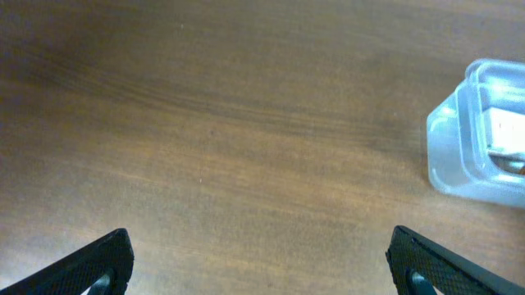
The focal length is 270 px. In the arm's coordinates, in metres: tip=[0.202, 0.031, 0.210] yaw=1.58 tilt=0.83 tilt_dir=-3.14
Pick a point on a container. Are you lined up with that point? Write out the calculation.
Container: pixel (469, 174)
Where the gripper would land if it went straight down: (260, 249)
Offset right in the picture ≈ 0.210 m
Offset up in the picture ≈ 0.070 m
Picture right, in the arm's axes = (cos(yaw), sin(yaw)) = (cos(1.58), sin(1.58)) = (-0.009, 1.000)
Picture up, in the arm's axes = (-sin(yaw), cos(yaw)) = (-1.000, -0.009)
Move = offset right × picture right + offset up × picture up = 0.210 × (-0.009, 1.000) + 0.070 × (-1.000, -0.009) = (-0.072, 0.209) m
Goal = tip + move = (0.202, 0.031) + (-0.072, 0.209) = (0.130, 0.240) m
Distance to move = √((-0.072)² + 0.209²) = 0.221 m
Lined up (within 0.02 m)? 0.221 ≥ 0.02, so no
